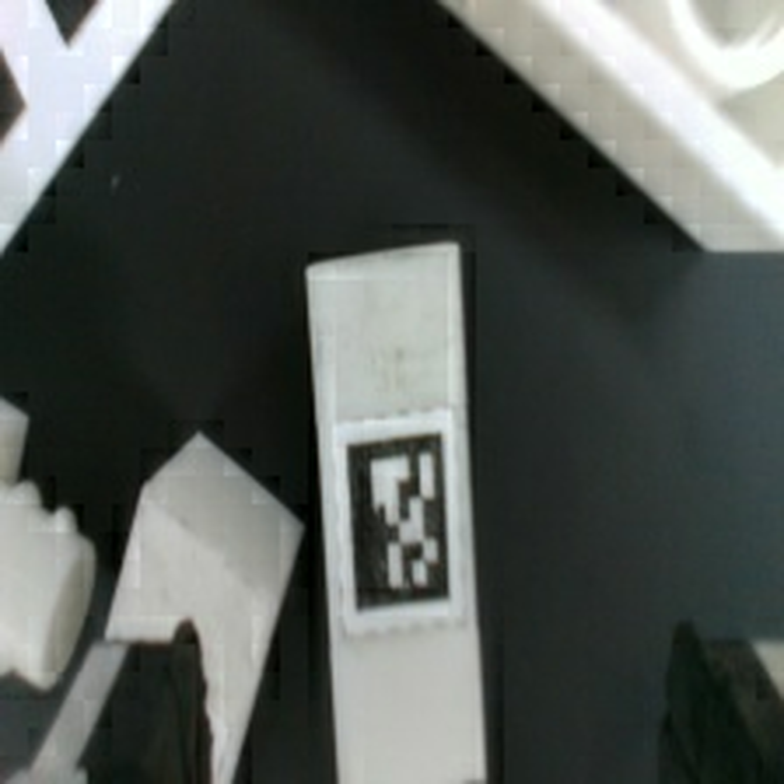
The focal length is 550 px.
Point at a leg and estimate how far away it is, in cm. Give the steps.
Location: (393, 421)
Edge pixels: (323, 519), (470, 511)
Size in pixels = sqrt((470 - 323)**2 + (519 - 511)**2) = 147 px
Real size ~ 3.0 cm
Depth = focal length * real size / size in pixels = 550 * 3.0 / 147 = 11.2 cm
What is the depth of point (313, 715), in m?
0.148
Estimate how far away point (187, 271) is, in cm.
13.9
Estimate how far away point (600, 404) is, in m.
0.140
